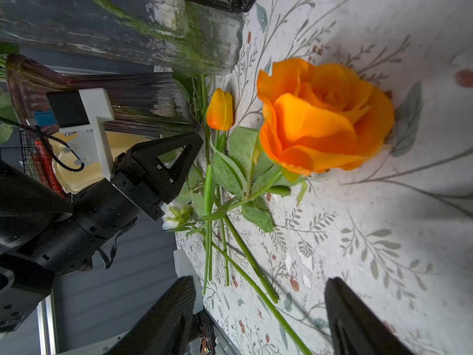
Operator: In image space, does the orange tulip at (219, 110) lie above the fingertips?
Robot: yes
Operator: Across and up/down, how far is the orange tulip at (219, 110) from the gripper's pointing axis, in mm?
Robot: 52 mm left and 45 mm up
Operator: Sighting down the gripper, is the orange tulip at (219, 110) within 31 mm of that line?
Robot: no
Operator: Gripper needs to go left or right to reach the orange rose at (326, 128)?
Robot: right
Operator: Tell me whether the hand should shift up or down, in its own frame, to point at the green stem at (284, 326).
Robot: down
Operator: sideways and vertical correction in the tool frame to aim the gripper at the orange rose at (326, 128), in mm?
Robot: 28 mm right and 65 mm up
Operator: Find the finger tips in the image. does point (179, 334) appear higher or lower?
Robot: lower
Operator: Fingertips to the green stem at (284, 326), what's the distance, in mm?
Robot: 135 mm
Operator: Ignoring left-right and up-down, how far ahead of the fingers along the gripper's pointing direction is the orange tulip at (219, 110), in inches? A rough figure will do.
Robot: 7 in
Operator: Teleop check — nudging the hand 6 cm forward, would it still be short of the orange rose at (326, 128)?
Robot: no
